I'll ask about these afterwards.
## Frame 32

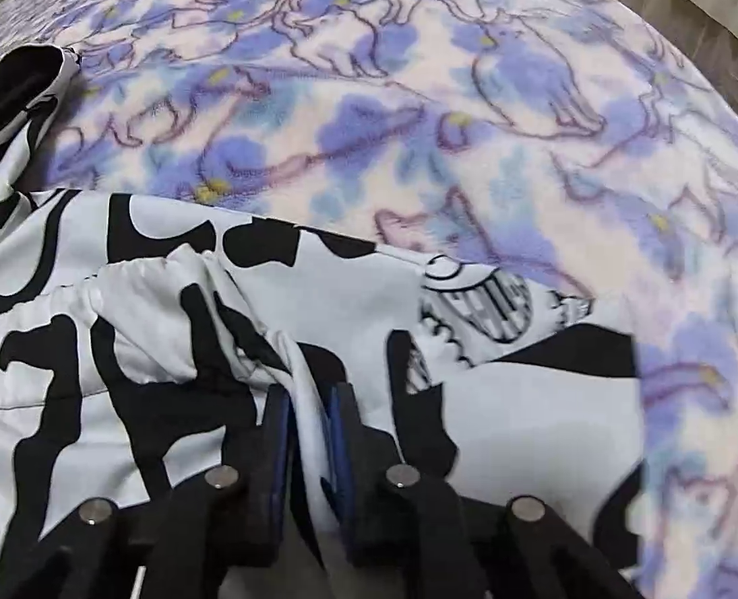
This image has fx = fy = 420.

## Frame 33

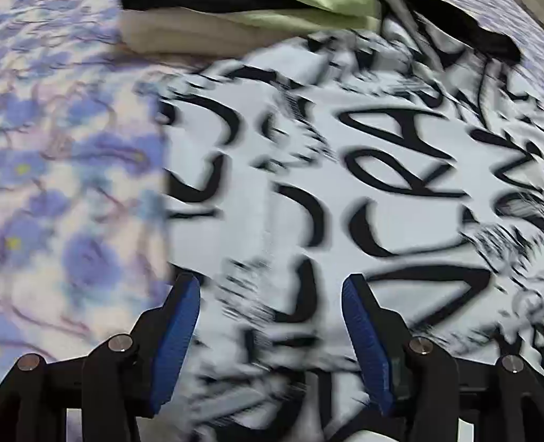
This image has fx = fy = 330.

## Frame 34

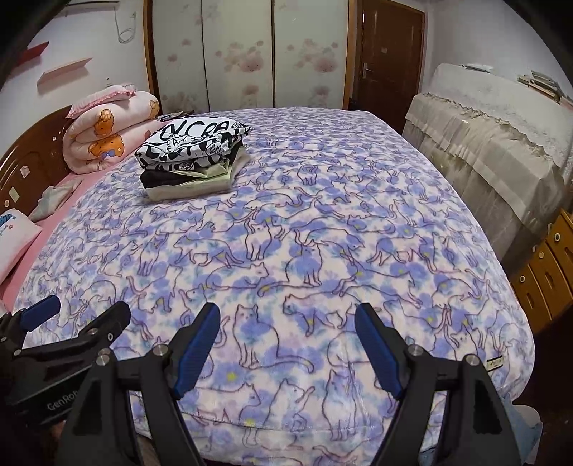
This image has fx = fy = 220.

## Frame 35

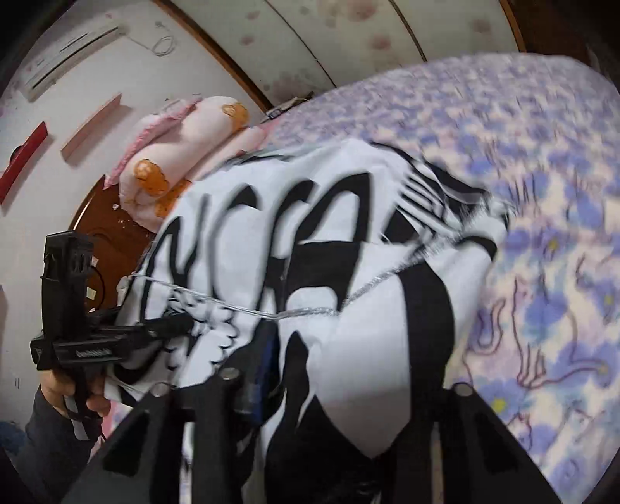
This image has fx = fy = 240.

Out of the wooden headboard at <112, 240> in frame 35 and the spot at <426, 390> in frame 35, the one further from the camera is the wooden headboard at <112, 240> in frame 35.
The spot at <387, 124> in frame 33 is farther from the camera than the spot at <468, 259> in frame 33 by 5.6 cm.
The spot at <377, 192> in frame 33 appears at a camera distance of 22.3 cm.
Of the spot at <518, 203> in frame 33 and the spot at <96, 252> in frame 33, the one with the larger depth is the spot at <518, 203> in frame 33.
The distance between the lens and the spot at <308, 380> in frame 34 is 25.8 cm.
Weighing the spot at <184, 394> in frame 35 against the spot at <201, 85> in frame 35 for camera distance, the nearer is the spot at <184, 394> in frame 35.
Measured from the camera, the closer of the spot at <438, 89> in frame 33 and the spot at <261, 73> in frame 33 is the spot at <261, 73> in frame 33.
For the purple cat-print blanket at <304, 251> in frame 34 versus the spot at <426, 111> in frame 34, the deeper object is the spot at <426, 111> in frame 34.
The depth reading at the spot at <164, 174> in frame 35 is 66.2 cm.
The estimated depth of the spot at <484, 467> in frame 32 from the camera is 9.7 cm.
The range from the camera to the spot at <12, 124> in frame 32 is 15.2 cm.
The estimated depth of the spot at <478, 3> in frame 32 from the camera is 22.5 cm.
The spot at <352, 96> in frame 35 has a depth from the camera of 69.4 cm.
